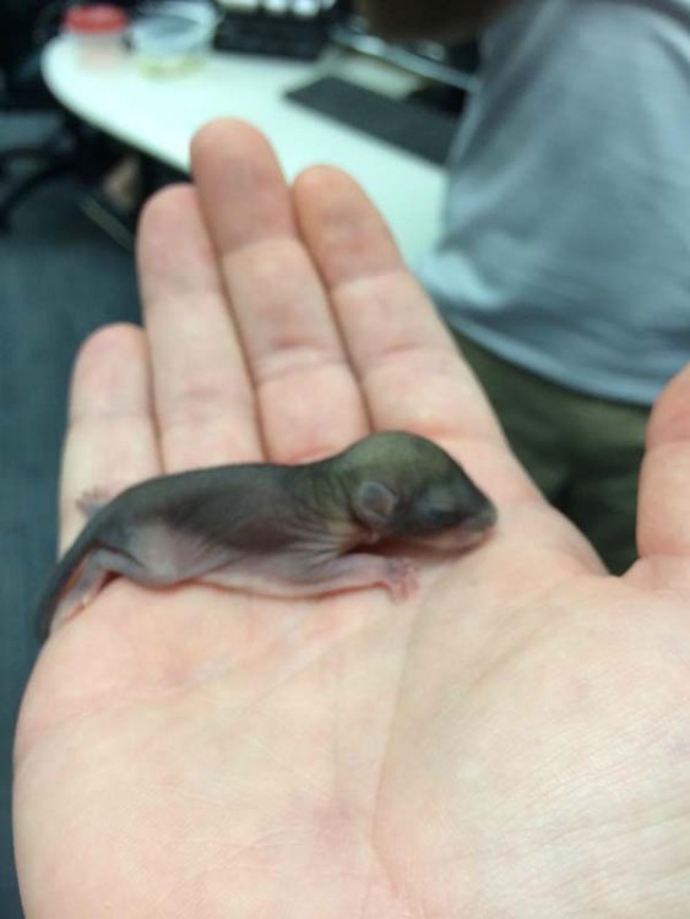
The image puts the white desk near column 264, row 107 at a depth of 2.57 metres.
